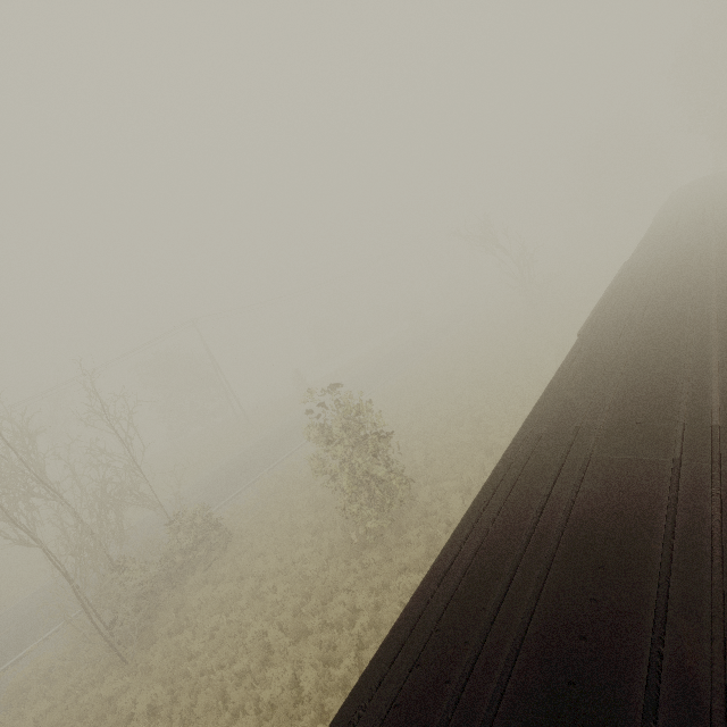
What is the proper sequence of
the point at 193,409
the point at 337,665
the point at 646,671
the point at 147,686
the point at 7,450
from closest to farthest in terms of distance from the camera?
1. the point at 646,671
2. the point at 337,665
3. the point at 147,686
4. the point at 7,450
5. the point at 193,409

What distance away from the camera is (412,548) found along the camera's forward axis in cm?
1170

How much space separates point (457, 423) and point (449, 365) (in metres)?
10.8

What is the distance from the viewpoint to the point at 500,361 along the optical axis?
24.5 meters

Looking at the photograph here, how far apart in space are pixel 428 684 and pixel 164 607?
663 inches

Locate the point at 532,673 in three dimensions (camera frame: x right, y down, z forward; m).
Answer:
(1.23, 2.26, 2.65)

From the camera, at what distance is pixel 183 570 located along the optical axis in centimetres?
1612

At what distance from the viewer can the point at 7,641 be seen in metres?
17.1

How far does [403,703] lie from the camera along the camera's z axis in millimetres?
2922

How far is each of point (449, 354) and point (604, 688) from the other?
29601mm

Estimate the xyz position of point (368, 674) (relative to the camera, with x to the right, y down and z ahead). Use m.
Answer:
(0.05, 2.88, 3.37)

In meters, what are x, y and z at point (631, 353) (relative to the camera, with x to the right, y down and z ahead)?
(4.79, -0.17, 6.51)

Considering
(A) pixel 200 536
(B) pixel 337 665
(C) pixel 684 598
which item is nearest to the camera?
(C) pixel 684 598

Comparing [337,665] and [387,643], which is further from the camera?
[337,665]

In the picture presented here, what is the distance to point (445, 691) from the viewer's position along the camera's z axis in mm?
2834

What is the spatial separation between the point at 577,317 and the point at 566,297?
29.1 feet

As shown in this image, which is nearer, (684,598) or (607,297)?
(684,598)

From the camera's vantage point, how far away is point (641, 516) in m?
3.45

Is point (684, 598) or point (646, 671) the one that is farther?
point (684, 598)

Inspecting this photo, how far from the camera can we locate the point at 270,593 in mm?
12547
